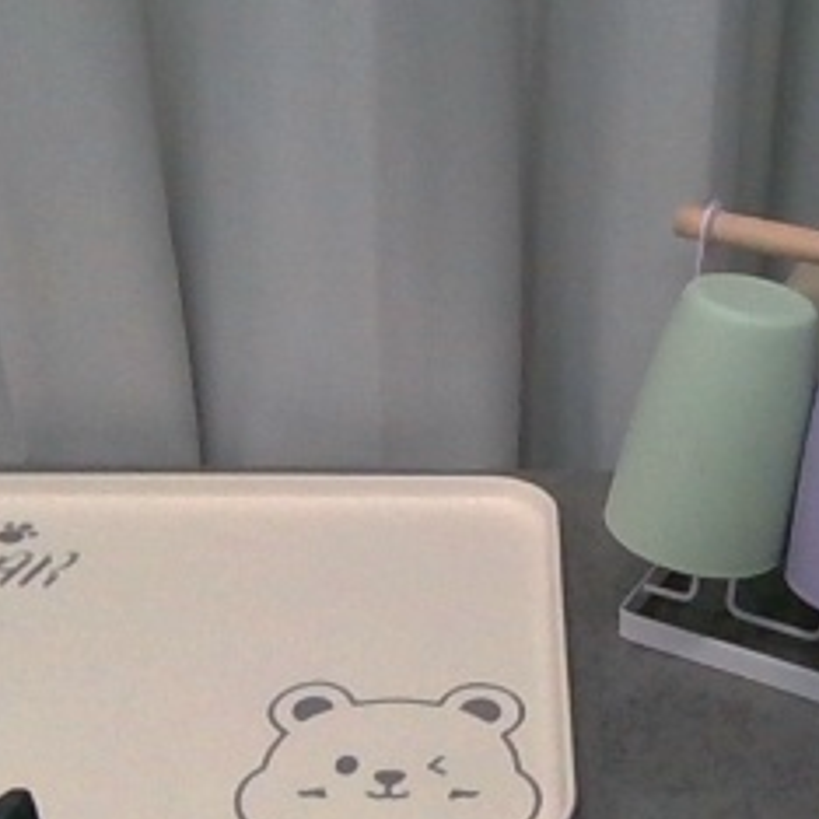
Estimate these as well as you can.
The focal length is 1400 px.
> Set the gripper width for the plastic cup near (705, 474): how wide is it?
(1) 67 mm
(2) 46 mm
(1)
